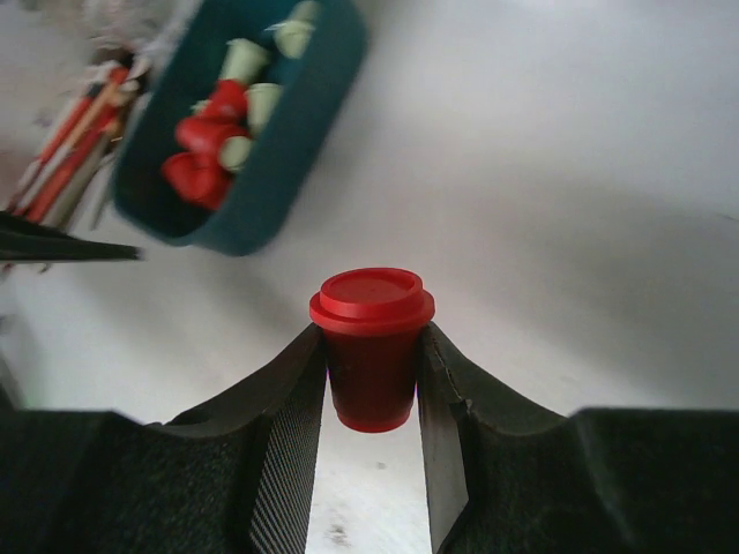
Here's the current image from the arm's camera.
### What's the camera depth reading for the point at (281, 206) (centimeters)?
33.9

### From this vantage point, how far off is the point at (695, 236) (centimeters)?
21.2

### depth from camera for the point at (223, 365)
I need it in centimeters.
34.2

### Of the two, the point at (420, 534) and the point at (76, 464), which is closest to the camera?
point at (76, 464)

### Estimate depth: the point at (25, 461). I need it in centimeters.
3.2

